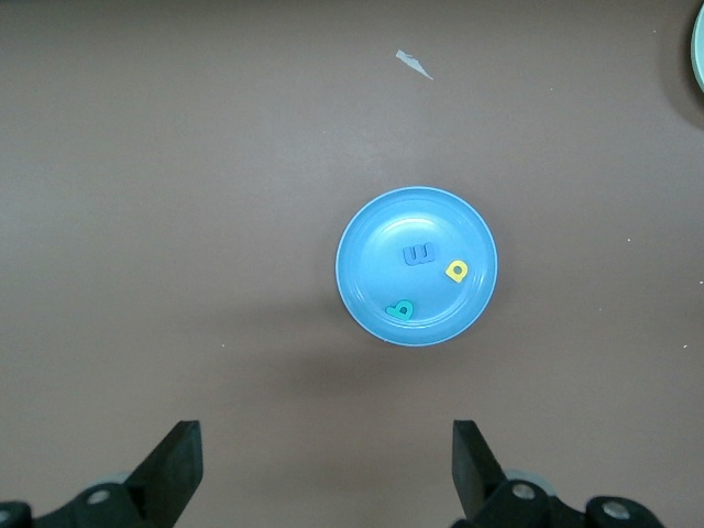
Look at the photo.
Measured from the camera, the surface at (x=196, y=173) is 0.531 m away.
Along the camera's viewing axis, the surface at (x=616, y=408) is 0.569 m out.
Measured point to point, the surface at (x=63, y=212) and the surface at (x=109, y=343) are 0.177 m apart.
